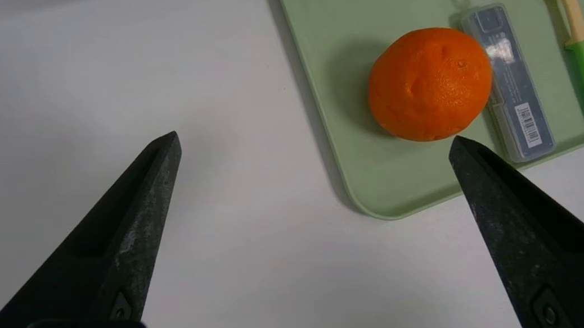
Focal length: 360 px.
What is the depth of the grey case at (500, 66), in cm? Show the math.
Actual size ≈ 12.5 cm
Endpoints: (478, 7), (535, 159)
Apparent size = √((535 - 478)² + (159 - 7)²) = 162 px
Distance from the camera = focal length × actual size / apparent size = 360 × 12.5 / 162 = 27.8 cm
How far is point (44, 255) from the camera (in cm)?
23.9
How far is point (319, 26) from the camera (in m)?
0.275
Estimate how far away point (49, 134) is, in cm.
24.5
